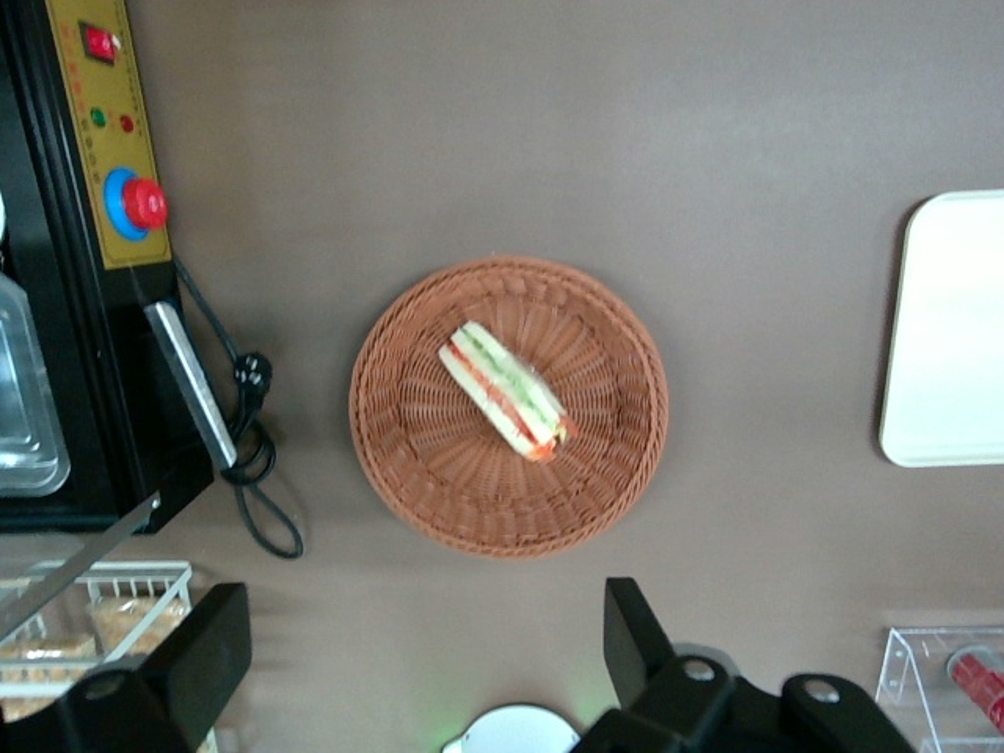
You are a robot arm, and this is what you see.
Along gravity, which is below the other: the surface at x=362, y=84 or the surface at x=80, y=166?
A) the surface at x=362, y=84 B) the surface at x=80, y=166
A
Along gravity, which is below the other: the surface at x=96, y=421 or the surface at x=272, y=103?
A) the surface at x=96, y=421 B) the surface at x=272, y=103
B
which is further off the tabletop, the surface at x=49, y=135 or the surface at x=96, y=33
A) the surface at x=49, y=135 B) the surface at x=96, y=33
A
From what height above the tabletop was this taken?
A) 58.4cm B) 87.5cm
A
